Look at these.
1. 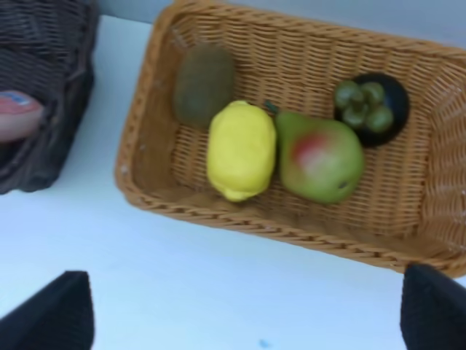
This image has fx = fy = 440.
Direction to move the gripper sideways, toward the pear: right.
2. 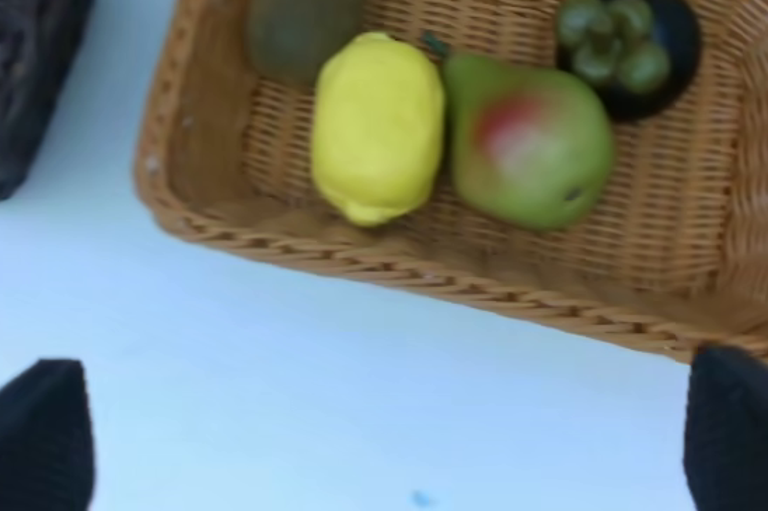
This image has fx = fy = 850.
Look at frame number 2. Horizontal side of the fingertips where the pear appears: right
